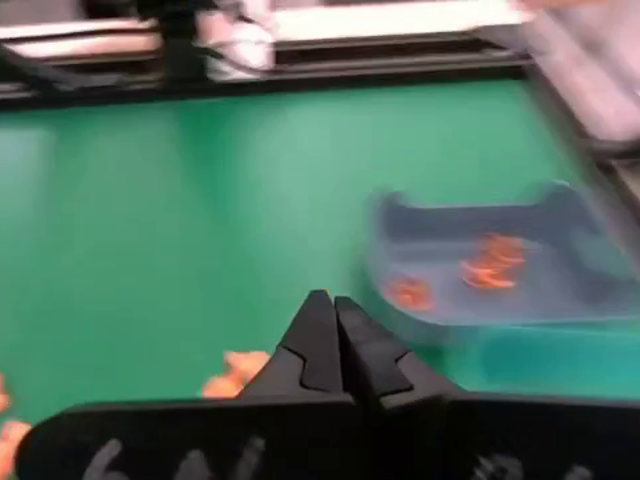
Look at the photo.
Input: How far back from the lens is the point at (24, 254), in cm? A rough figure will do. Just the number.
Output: 32
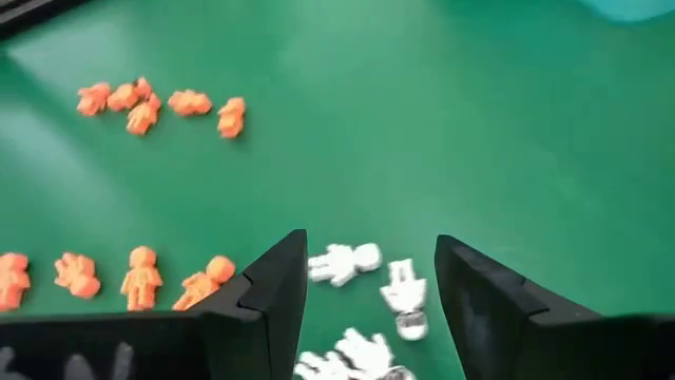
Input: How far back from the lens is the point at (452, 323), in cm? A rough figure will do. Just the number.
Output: 9
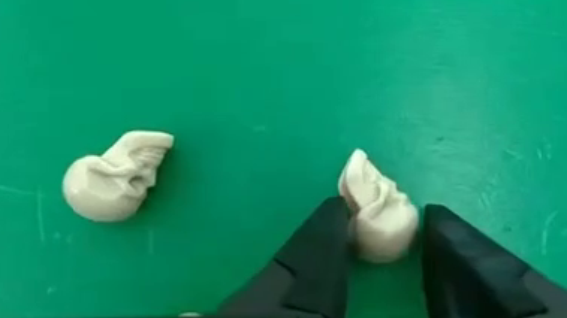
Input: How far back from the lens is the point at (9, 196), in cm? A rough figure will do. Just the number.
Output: 12
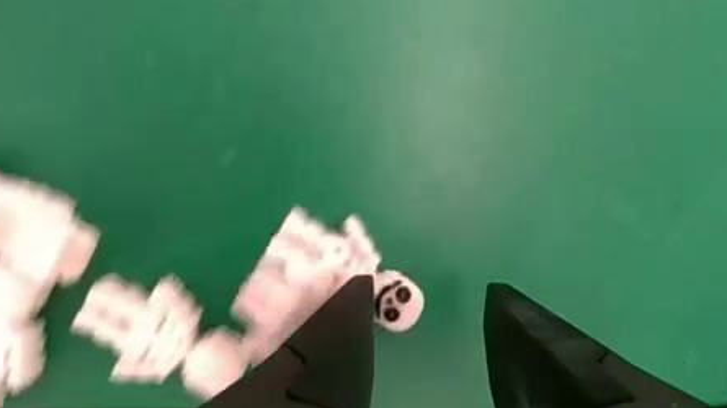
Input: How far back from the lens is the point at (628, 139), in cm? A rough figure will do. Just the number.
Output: 12
